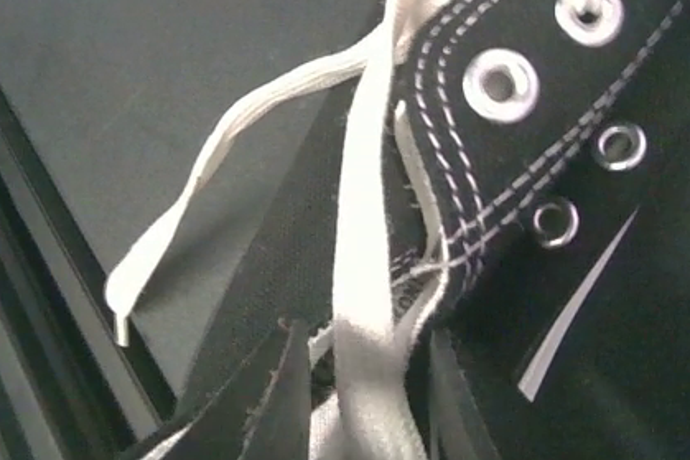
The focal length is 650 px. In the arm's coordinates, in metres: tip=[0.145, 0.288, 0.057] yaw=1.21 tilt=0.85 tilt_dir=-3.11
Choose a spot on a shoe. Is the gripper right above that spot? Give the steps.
Shoe: at (596, 10)
Spot straight below the gripper: (369, 361)
Error right in the image: about 0.037 m
Error up in the image: about 0.046 m
Image right, in the arm's axes = (cos(yaw), sin(yaw)) = (cos(1.21), sin(1.21)) = (0.353, 0.936)
Image up, in the arm's axes = (-sin(yaw), cos(yaw)) = (-0.936, 0.353)
Move = error right * image right + error up * image up = 0.037 * (0.353, 0.936) + 0.046 * (-0.936, 0.353) = (-0.030, 0.051) m
Target = tip + move = (0.145, 0.288) + (-0.030, 0.051) = (0.115, 0.339) m
Distance to move = sqrt((-0.030)^2 + 0.051^2) = 0.059 m
Lined up (within 0.02 m)? 0.059 >= 0.02, so no
